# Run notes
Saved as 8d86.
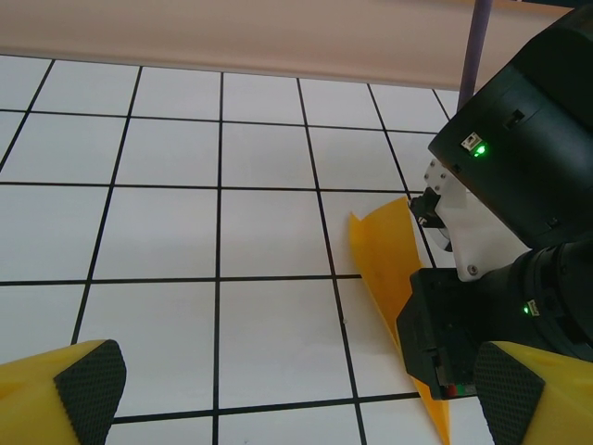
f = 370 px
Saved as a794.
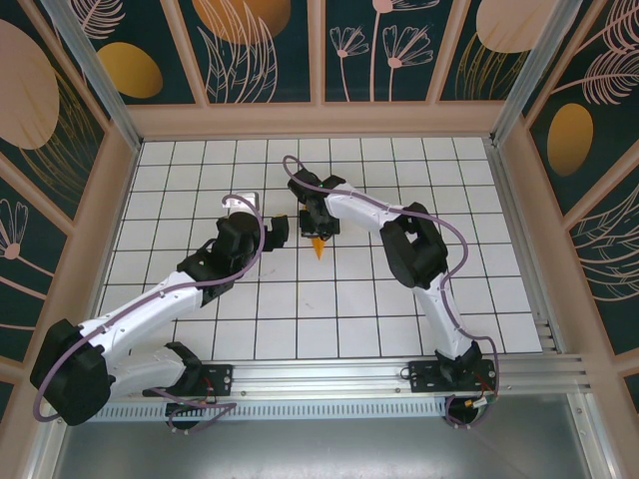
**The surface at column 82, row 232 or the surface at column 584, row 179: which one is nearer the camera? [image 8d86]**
For the surface at column 82, row 232 versus the surface at column 584, row 179, closer to the camera is the surface at column 584, row 179.

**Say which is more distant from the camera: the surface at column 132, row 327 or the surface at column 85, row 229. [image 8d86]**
Of the two, the surface at column 132, row 327 and the surface at column 85, row 229, the farther is the surface at column 85, row 229.

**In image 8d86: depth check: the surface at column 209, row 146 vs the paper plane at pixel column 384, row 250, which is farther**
Measured from the camera, the farther of the surface at column 209, row 146 and the paper plane at pixel column 384, row 250 is the surface at column 209, row 146.

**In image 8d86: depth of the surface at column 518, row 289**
The distance from the camera to the surface at column 518, row 289 is 164 mm.

